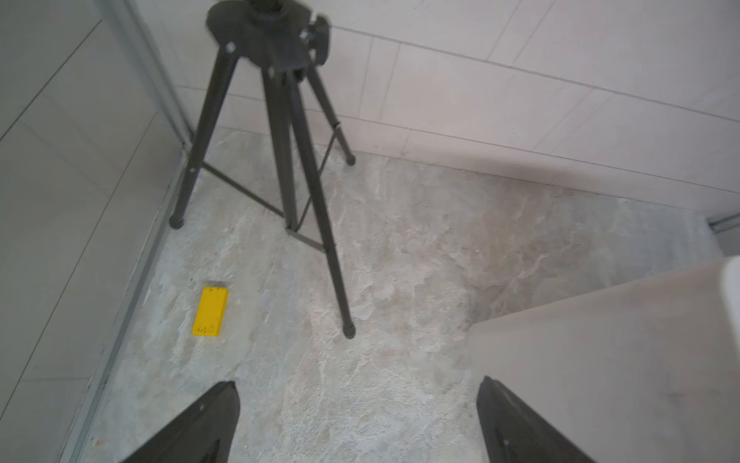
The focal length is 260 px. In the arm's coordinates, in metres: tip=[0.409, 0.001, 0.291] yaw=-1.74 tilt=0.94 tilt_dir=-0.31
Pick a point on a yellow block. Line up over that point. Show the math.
Yellow block: at (211, 311)
Spot straight below the gripper: (321, 382)
Offset right in the picture ≈ -0.151 m
Offset up in the picture ≈ 0.080 m
Picture right, in the arm's axes = (cos(yaw), sin(yaw)) = (cos(-1.74), sin(-1.74)) = (-0.168, -0.986)
Picture up, in the arm's axes = (-sin(yaw), cos(yaw)) = (0.986, -0.168)
Move = offset right × picture right + offset up × picture up = -0.151 × (-0.168, -0.986) + 0.080 × (0.986, -0.168) = (0.104, 0.135) m
Target = tip + move = (0.409, 0.001) + (0.104, 0.135) = (0.513, 0.136) m
Length of the move = √(0.104² + 0.135²) = 0.170 m
Lined up to begin with (within 0.02 m)? 0.170 ≥ 0.02, so no
